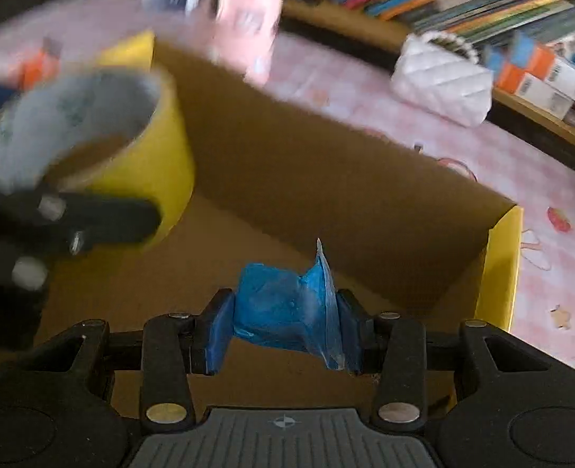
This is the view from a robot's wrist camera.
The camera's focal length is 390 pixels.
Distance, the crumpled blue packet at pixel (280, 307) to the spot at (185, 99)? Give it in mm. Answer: 169 millimetres
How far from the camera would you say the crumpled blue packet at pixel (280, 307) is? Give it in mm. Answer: 122 millimetres
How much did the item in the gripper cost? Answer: I can't tell its price from the photo.
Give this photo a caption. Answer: A black gripper holds a crumpled, shiny blue item over a brown-sided box on a floral surface.
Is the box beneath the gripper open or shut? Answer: Open
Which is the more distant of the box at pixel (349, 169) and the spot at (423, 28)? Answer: The spot at (423, 28)
